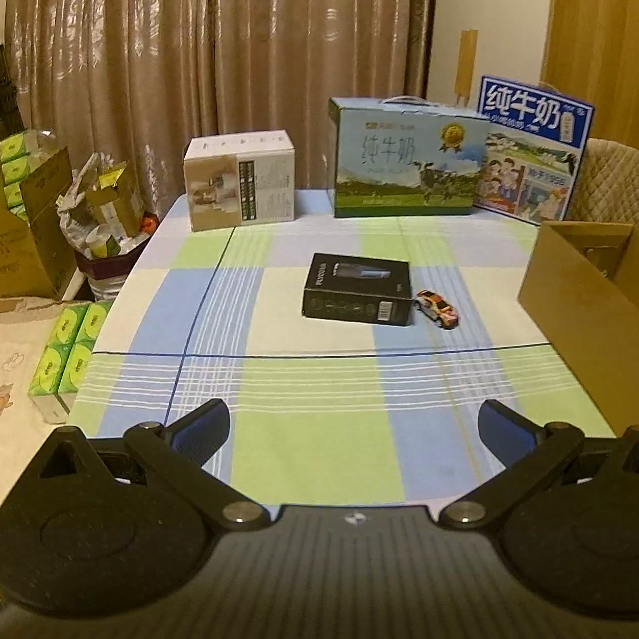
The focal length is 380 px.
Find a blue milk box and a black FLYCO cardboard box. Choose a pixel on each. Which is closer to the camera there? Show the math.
Blue milk box: at (402, 155), depth ≈ 61.1 cm
Black FLYCO cardboard box: at (354, 289), depth ≈ 44.0 cm
Depths: 44.0 < 61.1
Closer: black FLYCO cardboard box
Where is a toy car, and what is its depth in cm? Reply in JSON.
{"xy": [431, 302], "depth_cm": 47.1}
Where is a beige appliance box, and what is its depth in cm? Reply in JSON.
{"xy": [238, 176], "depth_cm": 56.5}
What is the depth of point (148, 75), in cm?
113.3
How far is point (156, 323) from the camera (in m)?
0.434
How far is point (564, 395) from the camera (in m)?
0.385
